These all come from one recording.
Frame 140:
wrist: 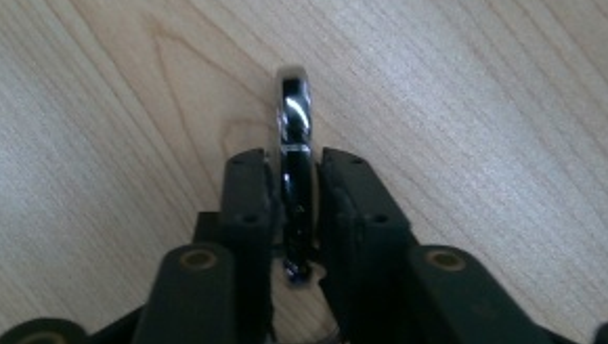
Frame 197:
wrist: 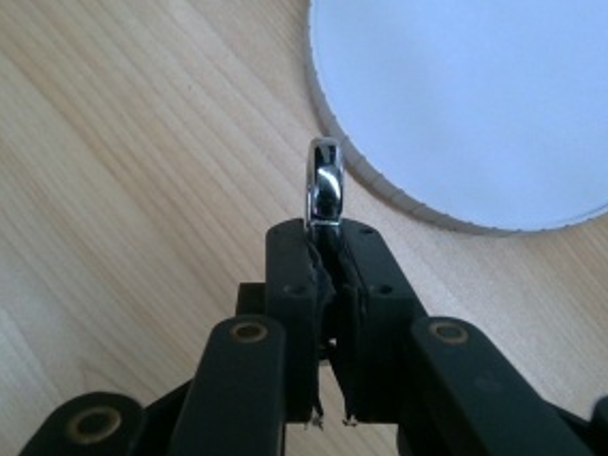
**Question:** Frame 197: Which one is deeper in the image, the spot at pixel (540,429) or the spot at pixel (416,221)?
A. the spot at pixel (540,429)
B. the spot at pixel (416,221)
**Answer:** B

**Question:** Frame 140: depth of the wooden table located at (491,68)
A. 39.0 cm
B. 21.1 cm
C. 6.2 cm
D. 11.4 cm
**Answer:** D

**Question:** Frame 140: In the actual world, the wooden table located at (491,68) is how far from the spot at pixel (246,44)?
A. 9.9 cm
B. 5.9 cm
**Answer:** B

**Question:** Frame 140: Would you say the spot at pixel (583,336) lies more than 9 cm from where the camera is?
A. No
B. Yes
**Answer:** B

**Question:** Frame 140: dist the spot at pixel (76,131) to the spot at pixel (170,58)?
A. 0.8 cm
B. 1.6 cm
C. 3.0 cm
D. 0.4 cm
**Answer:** C

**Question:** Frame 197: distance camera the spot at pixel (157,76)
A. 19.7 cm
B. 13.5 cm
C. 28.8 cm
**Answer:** A

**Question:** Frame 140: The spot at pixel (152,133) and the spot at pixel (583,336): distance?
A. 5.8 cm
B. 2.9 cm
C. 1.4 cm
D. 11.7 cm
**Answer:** D

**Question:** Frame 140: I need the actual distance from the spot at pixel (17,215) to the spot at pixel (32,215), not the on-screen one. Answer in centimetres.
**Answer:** 0.4 cm.

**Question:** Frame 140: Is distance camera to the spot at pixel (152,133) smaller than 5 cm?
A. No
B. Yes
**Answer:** A

